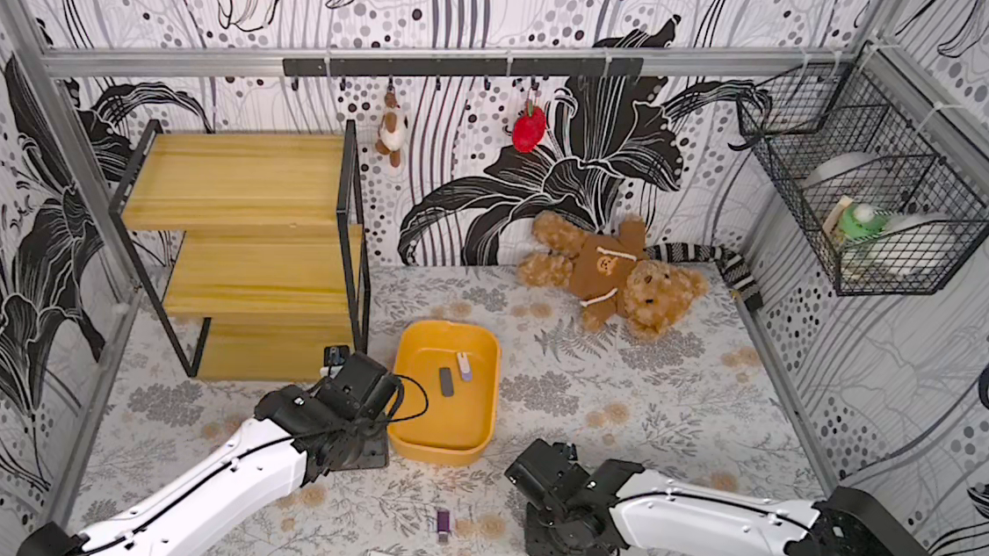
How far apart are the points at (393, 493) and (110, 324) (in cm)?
65.4
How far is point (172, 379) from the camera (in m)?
1.08
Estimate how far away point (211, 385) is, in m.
1.07
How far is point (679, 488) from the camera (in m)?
0.59
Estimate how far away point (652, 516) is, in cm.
60.0
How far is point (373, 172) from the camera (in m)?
1.12
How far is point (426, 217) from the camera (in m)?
1.19
